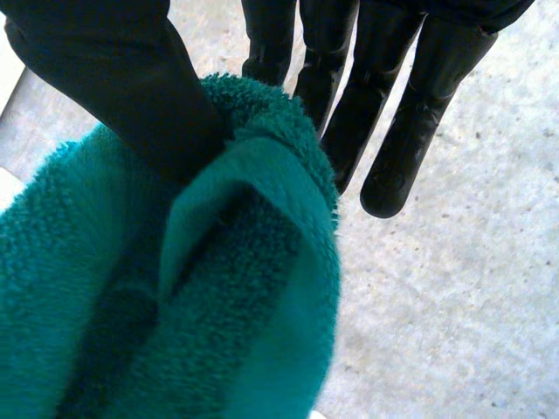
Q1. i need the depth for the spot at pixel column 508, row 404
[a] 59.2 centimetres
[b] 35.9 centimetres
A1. [a] 59.2 centimetres

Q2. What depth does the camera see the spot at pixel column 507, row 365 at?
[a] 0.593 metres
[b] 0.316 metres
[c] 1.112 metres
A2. [a] 0.593 metres

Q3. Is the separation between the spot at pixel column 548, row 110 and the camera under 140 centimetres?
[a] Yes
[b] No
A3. [a] Yes

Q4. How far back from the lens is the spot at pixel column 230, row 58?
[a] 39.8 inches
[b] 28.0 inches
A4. [b] 28.0 inches

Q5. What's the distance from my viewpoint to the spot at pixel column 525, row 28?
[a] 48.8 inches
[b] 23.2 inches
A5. [b] 23.2 inches

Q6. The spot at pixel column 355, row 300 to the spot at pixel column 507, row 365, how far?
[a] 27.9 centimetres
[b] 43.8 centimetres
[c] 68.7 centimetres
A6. [a] 27.9 centimetres

